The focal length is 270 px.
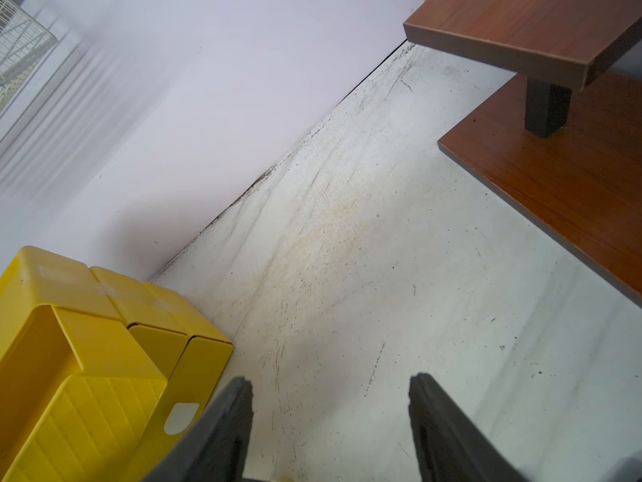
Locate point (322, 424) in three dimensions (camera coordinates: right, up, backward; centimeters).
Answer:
(0.1, -18.2, -29.3)

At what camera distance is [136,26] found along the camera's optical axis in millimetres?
346

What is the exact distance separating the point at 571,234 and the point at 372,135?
0.283m

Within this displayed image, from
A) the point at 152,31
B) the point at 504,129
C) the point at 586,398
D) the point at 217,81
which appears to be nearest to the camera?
the point at 586,398

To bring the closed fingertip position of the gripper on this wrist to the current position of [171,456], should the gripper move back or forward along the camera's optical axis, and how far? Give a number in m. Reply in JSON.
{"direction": "back", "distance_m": 0.032}

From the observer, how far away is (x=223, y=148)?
1.585 ft

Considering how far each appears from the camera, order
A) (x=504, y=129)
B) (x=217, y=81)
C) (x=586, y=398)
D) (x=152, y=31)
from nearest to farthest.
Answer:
(x=586, y=398), (x=504, y=129), (x=152, y=31), (x=217, y=81)

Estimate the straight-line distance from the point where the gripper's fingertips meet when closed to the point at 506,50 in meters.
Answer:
0.201

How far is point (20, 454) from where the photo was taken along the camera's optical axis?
6.42 inches

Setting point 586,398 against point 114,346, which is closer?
point 586,398

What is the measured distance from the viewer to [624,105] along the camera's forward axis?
9.44 inches

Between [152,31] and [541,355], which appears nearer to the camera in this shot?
[541,355]

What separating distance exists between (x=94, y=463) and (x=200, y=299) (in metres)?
0.310

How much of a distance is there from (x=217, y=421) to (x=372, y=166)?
0.373 metres

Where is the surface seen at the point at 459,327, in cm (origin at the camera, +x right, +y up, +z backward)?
(13.3, -7.7, -25.8)

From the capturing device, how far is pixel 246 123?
0.470 meters

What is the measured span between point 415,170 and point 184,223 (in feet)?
1.482

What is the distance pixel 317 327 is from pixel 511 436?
0.207m

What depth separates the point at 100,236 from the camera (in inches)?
20.17

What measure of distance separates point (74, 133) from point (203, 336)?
33.3 centimetres

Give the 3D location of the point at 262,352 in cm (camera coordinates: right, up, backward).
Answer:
(-8.0, -14.2, -37.3)

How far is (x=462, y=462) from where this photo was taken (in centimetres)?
6.1

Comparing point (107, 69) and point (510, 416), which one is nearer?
point (510, 416)

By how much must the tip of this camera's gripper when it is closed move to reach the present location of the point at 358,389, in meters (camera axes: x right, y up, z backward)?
(0.036, -0.097, -0.190)

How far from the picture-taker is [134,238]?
0.537 metres

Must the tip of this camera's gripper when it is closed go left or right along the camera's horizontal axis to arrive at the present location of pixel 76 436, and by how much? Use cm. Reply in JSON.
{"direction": "left", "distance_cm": 16.2}

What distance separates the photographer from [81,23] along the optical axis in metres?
0.327
